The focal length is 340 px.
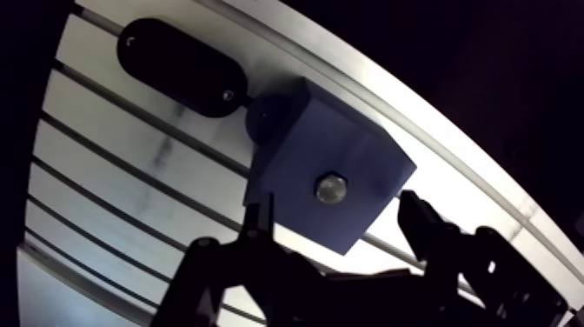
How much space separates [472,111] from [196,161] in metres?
0.228

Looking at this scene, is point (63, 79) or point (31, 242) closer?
point (63, 79)

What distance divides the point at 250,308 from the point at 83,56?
28.7 centimetres

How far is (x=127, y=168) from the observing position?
26.5cm

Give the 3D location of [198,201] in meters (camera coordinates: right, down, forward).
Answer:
(-0.068, 0.029, 0.273)

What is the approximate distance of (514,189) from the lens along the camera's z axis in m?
0.265

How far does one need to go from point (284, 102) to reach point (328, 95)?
0.032 metres

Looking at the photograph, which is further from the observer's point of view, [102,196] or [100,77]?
[102,196]

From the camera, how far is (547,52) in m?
0.213

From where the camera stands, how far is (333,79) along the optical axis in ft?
0.773

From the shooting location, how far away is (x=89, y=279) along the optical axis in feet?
1.054

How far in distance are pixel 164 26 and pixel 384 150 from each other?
16.7cm

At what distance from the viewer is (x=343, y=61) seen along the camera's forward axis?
22.5 cm

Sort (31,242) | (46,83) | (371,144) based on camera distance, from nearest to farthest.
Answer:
(371,144) → (46,83) → (31,242)

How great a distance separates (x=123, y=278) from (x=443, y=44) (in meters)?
0.374

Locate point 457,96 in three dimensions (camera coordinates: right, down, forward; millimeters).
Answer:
(142, -56, 234)

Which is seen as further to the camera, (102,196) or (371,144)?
(102,196)

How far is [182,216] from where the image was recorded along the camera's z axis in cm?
28.0

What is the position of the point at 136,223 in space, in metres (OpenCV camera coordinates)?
(-0.133, 0.052, 0.288)

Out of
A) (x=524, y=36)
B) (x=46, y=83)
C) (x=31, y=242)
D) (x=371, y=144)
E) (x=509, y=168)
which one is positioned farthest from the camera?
(x=31, y=242)

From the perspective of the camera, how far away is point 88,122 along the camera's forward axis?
0.805 feet

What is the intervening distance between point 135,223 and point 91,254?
0.077m

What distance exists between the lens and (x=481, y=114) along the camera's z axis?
0.784 feet
